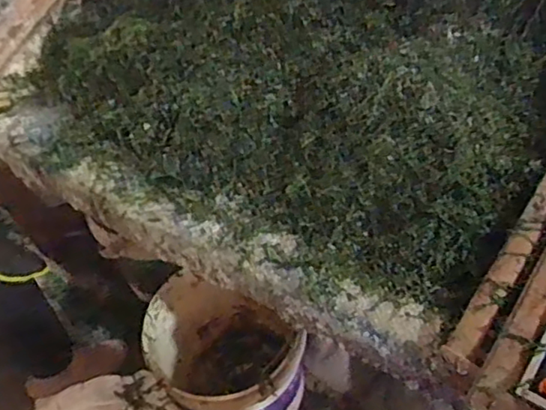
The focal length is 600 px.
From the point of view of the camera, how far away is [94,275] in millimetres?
1926

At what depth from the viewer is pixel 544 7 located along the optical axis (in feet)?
3.44

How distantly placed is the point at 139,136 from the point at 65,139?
13.8 cm

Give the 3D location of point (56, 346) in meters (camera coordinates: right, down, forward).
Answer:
(-0.586, 0.394, 1.702)

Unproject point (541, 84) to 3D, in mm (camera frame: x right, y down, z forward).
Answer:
(490, -219, 1058)

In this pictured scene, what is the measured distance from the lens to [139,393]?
3.976 feet

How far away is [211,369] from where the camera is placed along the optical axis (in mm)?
1686

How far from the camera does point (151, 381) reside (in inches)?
48.30

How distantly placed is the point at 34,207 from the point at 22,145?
814mm

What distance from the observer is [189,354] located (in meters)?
1.65

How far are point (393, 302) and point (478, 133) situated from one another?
0.29m

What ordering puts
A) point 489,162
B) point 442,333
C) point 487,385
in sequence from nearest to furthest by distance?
point 487,385 → point 442,333 → point 489,162

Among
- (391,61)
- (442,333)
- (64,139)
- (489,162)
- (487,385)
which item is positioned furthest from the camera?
(64,139)

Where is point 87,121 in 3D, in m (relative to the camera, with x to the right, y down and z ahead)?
(-0.323, -0.144, 1.111)

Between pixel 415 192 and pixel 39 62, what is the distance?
0.79 meters

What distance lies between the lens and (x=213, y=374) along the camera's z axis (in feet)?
5.54

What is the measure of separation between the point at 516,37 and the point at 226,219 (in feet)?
2.02

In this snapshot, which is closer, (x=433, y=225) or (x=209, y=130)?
(x=433, y=225)

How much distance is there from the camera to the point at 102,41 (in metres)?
1.14

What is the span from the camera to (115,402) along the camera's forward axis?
1.19m

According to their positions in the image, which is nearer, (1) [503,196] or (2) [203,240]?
(1) [503,196]

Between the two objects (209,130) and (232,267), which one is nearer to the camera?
(232,267)

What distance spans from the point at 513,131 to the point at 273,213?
0.41 meters
